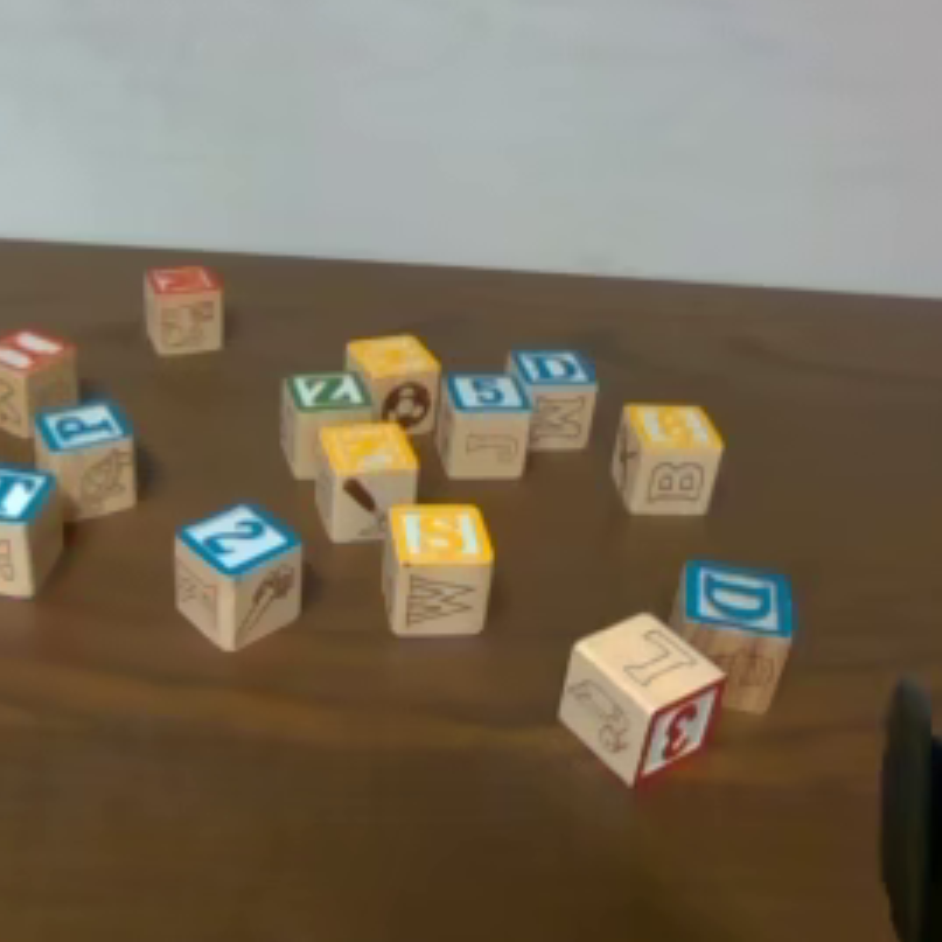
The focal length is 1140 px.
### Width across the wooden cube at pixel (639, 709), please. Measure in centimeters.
4.3 centimeters

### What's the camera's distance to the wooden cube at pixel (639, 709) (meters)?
0.300 meters

